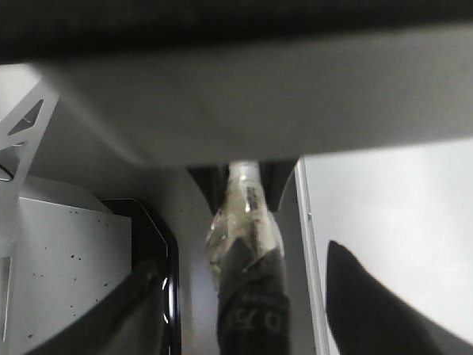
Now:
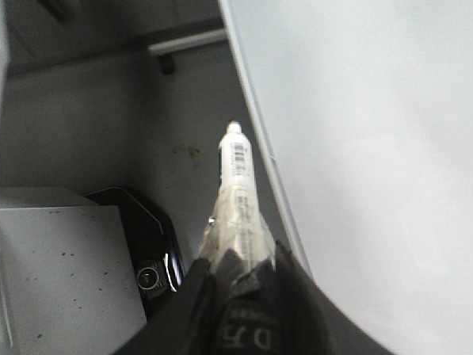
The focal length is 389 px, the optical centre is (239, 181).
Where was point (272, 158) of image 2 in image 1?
[308, 214]
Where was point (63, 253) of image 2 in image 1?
[72, 256]
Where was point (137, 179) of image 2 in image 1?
[154, 195]
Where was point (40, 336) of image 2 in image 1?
[30, 336]
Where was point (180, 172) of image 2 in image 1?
[197, 198]
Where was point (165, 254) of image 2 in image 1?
[165, 279]
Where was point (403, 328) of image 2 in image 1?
out of view
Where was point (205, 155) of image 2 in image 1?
hidden
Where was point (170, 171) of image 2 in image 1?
[187, 195]
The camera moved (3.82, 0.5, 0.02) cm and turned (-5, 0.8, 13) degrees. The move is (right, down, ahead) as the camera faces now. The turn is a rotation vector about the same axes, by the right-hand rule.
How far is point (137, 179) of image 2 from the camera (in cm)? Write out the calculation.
Same point in image 1: (154, 195)
Lens distortion: small
Corrected for the turn = (154, 195) rotated by (5, -0.8, -13) degrees = (150, 181)
Disparity in x = 150 − 137 = 13 px
Pixels from centre = 150 − 239 = -89 px
Depth = (focal length × move right − pixels from centre × move ahead) / disparity = (389 × 3.82 − (-89) × 0.02) / 13 = (1485.98 − (-1.78)) / 13 = 1487.76 / 13 = 114.4 cm
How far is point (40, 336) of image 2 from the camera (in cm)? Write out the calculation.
Same point in image 1: (30, 336)
Lens distortion: small
Corrected for the turn = (30, 336) rotated by (5, -0.8, -13) degrees = (66, 341)
Disparity in x = 66 − 40 = 26 px
Pixels from centre = 66 − 239 = -173 px
Depth = (focal length × move right − pixels from centre × move ahead) / disparity = (389 × 3.82 − (-173) × 0.02) / 26 = (1485.98 − (-3.46)) / 26 = 1489.44 / 26 = 57.3 cm
